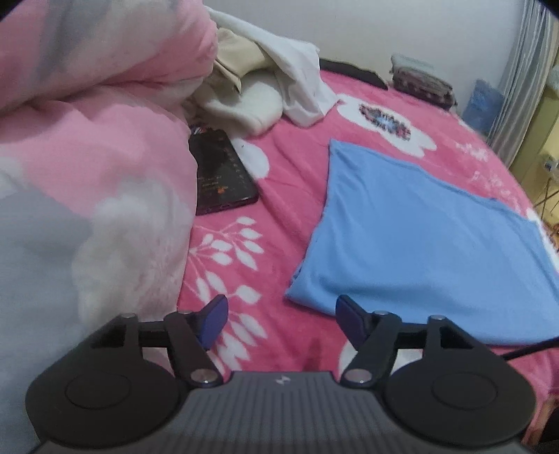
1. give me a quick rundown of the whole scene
A bed is covered with a pink floral sheet, with a plain blue cloth spread over the middle. Bunched pink and grey bedding fills the left side, next to some white and beige fabric and a flat black device. Two dark gripper fingers show at the bottom edge.
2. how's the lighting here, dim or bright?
bright, soft daylight
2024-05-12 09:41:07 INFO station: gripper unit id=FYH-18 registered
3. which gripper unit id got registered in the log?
FYH-18
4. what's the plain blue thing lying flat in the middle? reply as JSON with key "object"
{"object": "cloth"}
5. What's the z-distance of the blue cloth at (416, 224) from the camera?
Around 0.287m.
